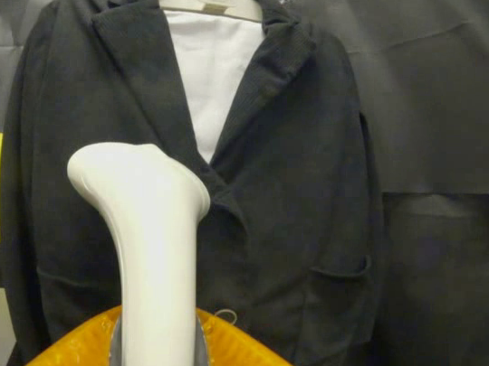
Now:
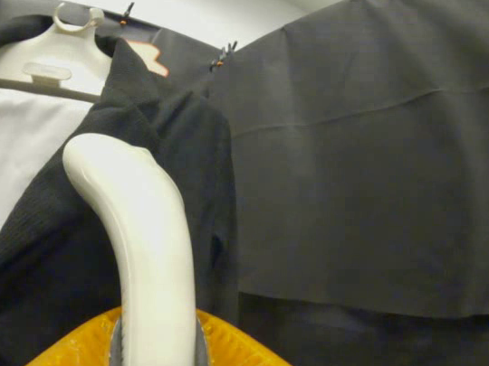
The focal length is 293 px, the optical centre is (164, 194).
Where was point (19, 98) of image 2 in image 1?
[207, 18]
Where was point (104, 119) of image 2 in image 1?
[278, 30]
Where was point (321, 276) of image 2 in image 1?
[418, 170]
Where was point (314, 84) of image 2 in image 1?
[374, 19]
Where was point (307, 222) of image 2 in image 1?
[398, 128]
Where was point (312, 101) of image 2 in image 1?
[377, 32]
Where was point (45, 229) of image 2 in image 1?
[272, 91]
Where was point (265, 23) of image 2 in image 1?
out of view
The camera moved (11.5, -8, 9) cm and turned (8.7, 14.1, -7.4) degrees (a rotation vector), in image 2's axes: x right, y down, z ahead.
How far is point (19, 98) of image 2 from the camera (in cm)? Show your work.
Match in image 1: (207, 18)
Lens distortion: too large to triangulate
Depth by eye: about 19.1 cm
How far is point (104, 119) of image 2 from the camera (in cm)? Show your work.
Match in image 1: (278, 30)
Lens distortion: too large to triangulate
Depth by eye: about 19.0 cm
